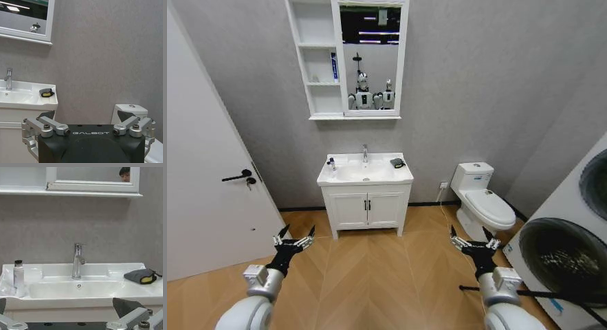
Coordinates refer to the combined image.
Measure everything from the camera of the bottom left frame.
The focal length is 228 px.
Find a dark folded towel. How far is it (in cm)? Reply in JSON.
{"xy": [140, 276], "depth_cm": 111.5}
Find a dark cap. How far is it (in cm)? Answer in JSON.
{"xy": [18, 262], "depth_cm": 89.8}
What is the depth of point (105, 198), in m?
1.254
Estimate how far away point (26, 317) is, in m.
0.834
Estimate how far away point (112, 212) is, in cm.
127.2
